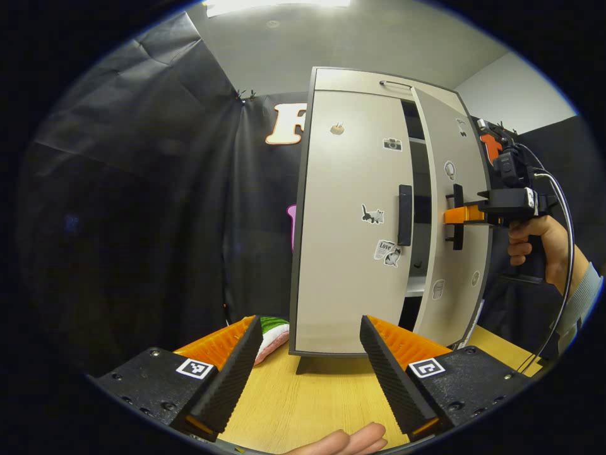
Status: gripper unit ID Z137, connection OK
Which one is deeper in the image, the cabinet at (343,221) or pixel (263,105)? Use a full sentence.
Of pixel (263,105) and the cabinet at (343,221), the more remote from the camera is pixel (263,105).
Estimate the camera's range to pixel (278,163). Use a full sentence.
Measured from the camera, pixel (278,163) is 863 millimetres away.
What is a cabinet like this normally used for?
It is normally used for storing things behind its doors.
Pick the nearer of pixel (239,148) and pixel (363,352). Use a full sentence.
Between pixel (239,148) and pixel (363,352), the lens is nearest to pixel (363,352).
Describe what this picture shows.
A fisheye view shows a pale cabinet with stickers on its doors standing on a wooden surface, while a hand-held gripper on the right holds the handle of a partly open door.
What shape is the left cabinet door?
A tall rectangle
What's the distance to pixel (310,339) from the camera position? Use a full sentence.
From the lens, pixel (310,339) is about 427 millimetres away.
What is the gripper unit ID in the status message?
The gripper unit ID is Z137.
